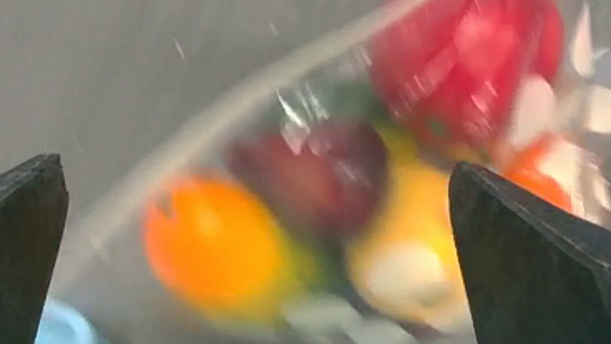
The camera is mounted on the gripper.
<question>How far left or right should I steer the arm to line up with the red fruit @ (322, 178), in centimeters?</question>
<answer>right: 2.4cm</answer>
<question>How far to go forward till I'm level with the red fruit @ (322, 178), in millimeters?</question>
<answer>approximately 56mm</answer>
